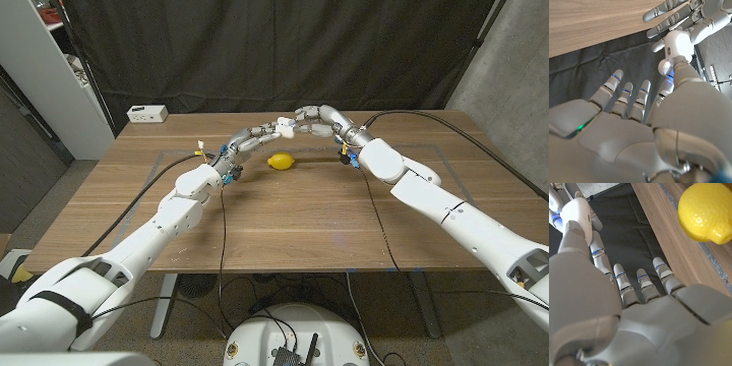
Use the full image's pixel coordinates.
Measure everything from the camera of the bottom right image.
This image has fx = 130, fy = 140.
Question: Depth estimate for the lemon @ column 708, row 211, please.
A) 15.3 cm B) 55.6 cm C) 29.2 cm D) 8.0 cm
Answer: A)

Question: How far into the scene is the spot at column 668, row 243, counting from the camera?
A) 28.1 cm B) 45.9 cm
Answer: B)

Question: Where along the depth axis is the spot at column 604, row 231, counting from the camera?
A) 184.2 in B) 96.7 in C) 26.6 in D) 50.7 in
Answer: C)

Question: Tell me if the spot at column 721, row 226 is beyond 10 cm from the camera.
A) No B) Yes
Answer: B)

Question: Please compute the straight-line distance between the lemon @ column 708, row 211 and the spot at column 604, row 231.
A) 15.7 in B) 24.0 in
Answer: B)

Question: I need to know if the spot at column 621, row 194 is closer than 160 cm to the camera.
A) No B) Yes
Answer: B)

